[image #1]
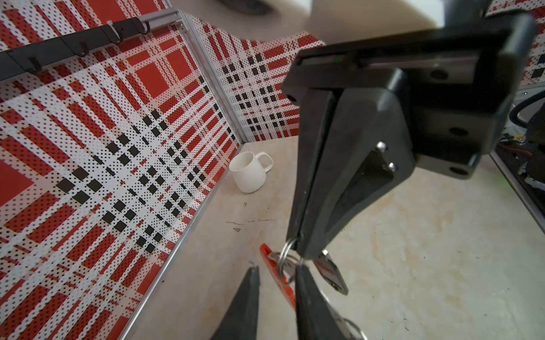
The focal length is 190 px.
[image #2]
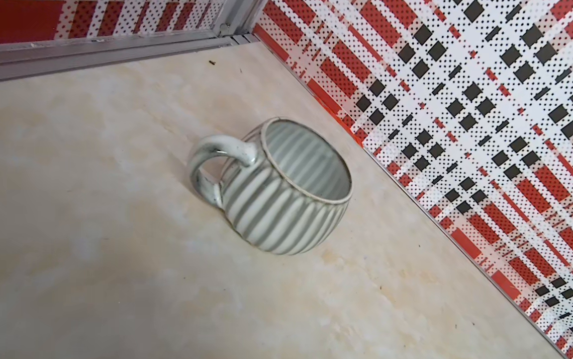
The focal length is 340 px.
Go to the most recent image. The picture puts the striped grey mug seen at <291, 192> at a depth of 242 millimeters.
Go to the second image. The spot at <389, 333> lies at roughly 311 millimeters from the camera.
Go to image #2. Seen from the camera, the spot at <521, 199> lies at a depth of 499 millimeters.
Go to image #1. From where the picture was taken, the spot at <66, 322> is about 365 millimeters away.
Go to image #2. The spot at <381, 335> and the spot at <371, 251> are 95 millimeters apart.
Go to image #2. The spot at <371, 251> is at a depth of 376 millimeters.
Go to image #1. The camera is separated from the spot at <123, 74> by 461 millimeters.
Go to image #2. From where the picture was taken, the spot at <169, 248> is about 253 millimeters away.
